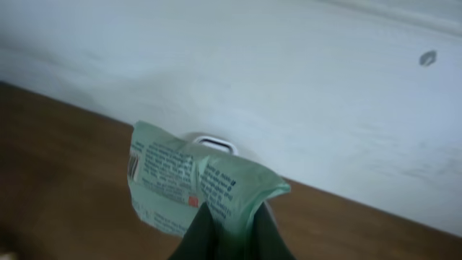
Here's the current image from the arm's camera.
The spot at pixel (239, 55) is 10.4 inches above the work surface.
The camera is 17.6 inches above the work surface.
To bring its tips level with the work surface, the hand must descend 14.0 inches.
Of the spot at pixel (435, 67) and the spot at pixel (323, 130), the spot at pixel (435, 67) is higher.
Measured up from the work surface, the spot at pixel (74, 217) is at 0.0 inches.
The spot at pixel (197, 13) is 12.2 inches above the work surface.
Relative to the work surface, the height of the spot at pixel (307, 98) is 8.9 inches.
